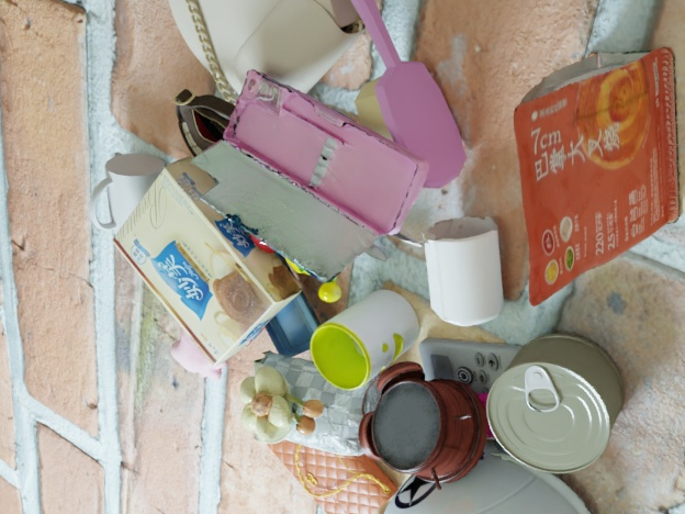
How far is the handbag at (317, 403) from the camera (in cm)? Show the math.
Edge pixels: (240, 383), (375, 407)
True span ≈ 16.5 cm
Span in the image = √((375 − 240)² + (407 − 383)²) = 137 px
Focal length ≈ 1010 px
Distance = focal length × true span / span in the image = 1010 × 16.5 / 137 = 121.6 cm
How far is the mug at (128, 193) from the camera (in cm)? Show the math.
Edge pixels: (146, 153), (94, 224)
True span ≈ 11.4 cm
Span in the image = √((146 − 94)² + (224 − 153)²) = 88 px
Distance = focal length × true span / span in the image = 1010 × 11.4 / 88 = 130.8 cm
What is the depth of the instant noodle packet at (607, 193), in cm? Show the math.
Edge pixels: (670, 49), (532, 305)
True span ≈ 24.3 cm
Span in the image = √((670 − 532)² + (305 − 49)²) = 291 px
Distance = focal length × true span / span in the image = 1010 × 24.3 / 291 = 84.3 cm
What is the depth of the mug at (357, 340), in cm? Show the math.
Edge pixels: (319, 370), (413, 309)
True span ≈ 13.0 cm
Span in the image = √((413 − 319)² + (370 − 309)²) = 112 px
Distance = focal length × true span / span in the image = 1010 × 13.0 / 112 = 117.2 cm
